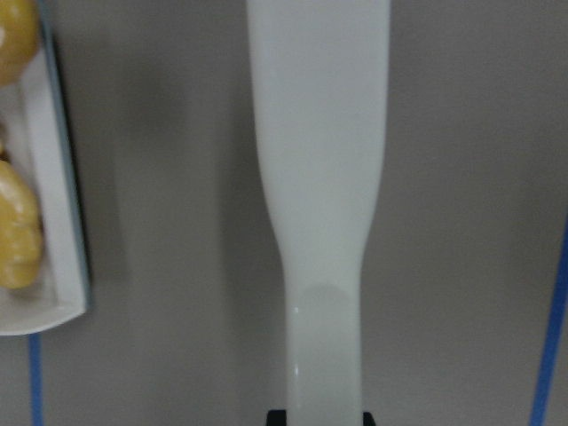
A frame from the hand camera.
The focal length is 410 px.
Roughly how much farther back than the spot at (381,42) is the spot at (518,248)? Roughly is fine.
16 cm.
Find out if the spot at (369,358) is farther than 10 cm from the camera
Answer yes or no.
Yes.
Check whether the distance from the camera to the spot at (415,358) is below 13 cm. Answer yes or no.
No.
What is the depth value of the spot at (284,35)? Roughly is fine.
12 cm.
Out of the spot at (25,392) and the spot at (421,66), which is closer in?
The spot at (421,66).
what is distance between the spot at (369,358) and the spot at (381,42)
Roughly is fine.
25 cm.
